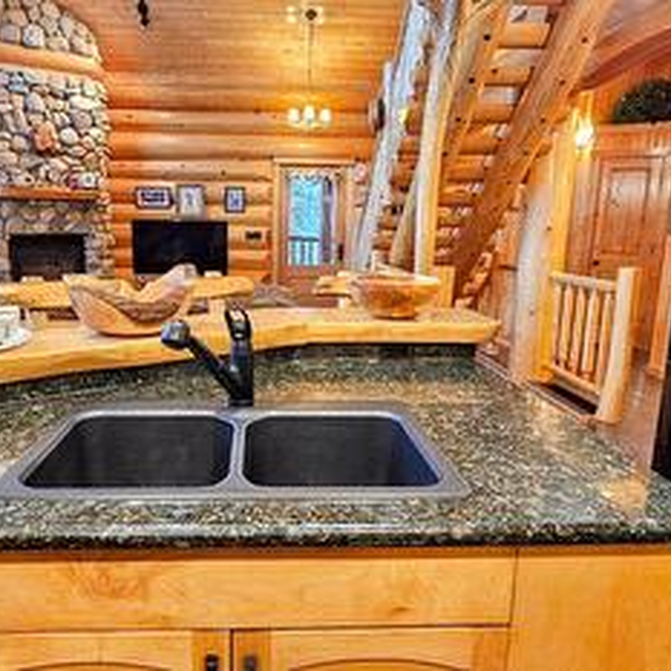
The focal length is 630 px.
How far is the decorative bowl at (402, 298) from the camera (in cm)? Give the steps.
Edges: (353, 285), (440, 287)
Actual span ≈ 25.8 cm
Span in the image = √((440 - 353)² + (287 - 285)²) = 87 px
Distance from the camera = focal length · actual span / span in the image = 630 · 25.8 / 87 = 186.8 cm
